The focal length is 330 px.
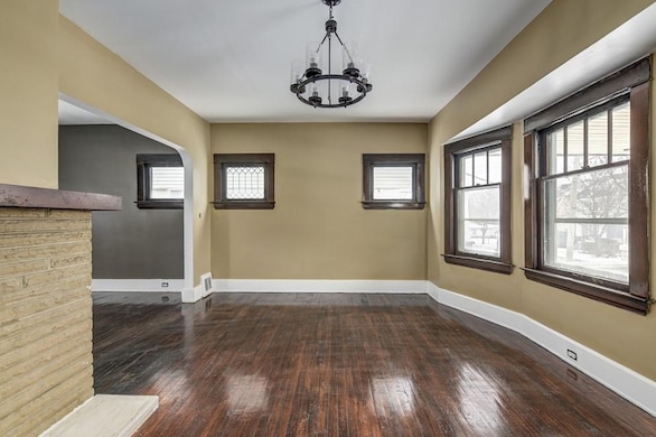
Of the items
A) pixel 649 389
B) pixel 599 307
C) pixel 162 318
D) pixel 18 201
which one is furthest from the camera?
pixel 162 318

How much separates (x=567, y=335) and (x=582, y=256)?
705 mm

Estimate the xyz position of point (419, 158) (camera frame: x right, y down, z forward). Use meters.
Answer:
(1.49, -0.98, 5.45)

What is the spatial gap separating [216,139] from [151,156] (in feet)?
3.64

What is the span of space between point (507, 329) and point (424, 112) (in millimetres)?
3139

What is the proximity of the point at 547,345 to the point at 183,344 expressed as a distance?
351 centimetres

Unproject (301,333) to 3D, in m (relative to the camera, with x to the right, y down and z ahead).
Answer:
(-0.29, 1.25, 3.61)

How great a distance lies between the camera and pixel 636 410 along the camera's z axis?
2.17 metres

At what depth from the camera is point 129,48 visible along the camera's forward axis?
305 cm

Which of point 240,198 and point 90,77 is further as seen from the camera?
point 240,198

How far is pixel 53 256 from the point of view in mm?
1911

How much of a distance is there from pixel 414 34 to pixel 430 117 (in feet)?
8.28

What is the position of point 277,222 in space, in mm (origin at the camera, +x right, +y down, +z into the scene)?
(-846, 65, 5509)

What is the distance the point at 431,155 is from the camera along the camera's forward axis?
17.4 ft

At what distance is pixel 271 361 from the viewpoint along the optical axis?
292cm

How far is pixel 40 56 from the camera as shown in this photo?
6.21ft

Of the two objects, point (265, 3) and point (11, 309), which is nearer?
point (11, 309)

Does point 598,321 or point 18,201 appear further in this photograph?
point 598,321

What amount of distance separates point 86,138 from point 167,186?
157cm

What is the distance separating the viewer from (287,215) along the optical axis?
5505 mm

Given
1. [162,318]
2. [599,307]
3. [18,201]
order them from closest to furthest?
[18,201] < [599,307] < [162,318]

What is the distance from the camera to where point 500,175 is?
3.91 m

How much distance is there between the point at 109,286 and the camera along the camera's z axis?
18.3 ft
